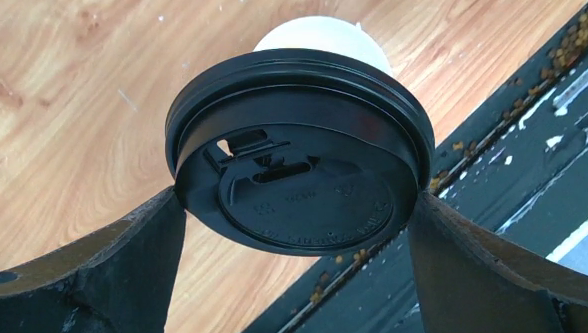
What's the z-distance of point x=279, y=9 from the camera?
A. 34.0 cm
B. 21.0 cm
A. 34.0 cm
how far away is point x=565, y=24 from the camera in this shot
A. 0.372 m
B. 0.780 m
A. 0.372 m
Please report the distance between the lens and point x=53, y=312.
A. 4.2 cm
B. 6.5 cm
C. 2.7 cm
B. 6.5 cm
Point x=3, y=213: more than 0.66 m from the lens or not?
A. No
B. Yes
A. No
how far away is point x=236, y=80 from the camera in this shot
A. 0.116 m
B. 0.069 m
A. 0.116 m
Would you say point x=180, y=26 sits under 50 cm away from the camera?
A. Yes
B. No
A. Yes
